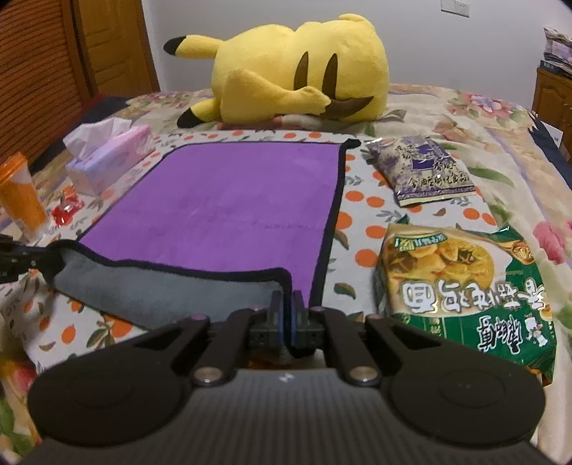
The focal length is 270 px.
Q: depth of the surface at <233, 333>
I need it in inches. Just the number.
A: 3.1
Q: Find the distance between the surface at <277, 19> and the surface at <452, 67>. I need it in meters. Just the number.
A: 1.048
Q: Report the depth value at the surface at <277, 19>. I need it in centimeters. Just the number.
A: 116.4
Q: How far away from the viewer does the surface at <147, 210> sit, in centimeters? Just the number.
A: 29.3
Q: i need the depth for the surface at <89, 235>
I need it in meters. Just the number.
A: 0.270
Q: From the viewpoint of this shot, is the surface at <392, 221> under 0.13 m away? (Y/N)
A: N
